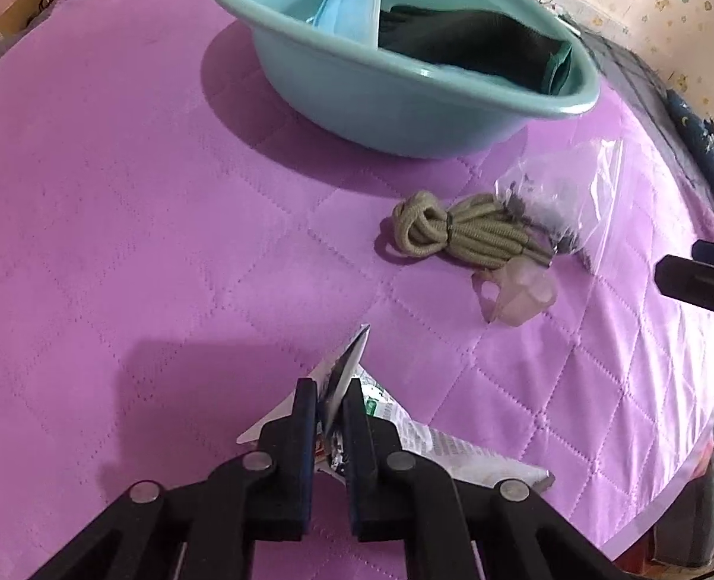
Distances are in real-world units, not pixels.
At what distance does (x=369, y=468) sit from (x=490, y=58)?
24.1 cm

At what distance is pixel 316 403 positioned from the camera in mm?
104

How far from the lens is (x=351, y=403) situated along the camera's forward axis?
101mm

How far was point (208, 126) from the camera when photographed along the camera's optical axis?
0.685 feet

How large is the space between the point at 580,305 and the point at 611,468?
0.381ft

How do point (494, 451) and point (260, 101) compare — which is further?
point (260, 101)

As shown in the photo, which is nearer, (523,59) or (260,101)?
(523,59)

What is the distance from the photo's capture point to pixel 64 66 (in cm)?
20.2

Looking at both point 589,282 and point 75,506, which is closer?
point 75,506

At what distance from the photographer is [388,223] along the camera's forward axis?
8.27 inches

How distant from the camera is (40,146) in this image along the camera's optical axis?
174mm

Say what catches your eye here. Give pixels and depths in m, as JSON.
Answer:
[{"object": "purple quilted bed cover", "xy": [93, 241], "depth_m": 0.165}, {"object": "basin", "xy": [390, 118], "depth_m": 0.175}, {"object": "blue face mask", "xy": [348, 13], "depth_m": 0.227}]

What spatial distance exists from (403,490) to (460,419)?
118 millimetres

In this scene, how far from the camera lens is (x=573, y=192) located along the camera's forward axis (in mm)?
184

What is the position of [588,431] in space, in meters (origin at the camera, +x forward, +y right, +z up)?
(0.188, 0.151, -0.089)

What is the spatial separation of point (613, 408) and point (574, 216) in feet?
0.436

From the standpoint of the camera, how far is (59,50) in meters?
0.207

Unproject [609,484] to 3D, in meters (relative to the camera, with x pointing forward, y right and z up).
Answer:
(0.178, 0.176, -0.129)
